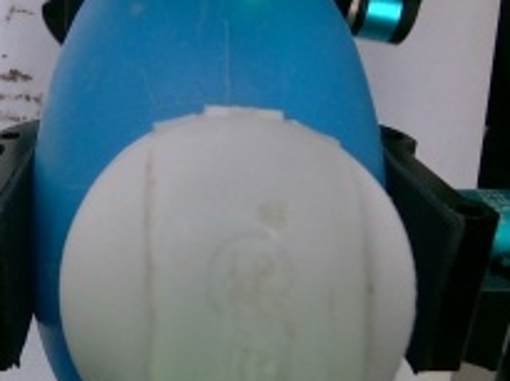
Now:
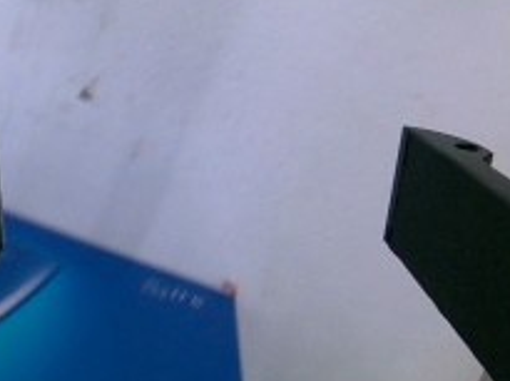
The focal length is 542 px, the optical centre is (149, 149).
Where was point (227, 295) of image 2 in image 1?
out of view
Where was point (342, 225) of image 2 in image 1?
out of view
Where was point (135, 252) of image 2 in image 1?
out of view
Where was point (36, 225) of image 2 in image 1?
out of view
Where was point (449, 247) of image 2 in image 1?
on the gripper
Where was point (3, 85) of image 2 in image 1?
out of view
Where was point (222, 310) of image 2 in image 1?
out of view
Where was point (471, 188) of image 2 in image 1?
on the gripper
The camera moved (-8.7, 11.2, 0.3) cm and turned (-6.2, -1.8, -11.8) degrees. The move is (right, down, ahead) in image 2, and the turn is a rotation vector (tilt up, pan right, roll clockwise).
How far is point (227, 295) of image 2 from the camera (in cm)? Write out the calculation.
Match in image 1: out of view, so can't triangulate
Depth ≈ 30.2 cm
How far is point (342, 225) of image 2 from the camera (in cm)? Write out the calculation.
Match in image 1: out of view, so can't triangulate
Depth ≈ 29.3 cm
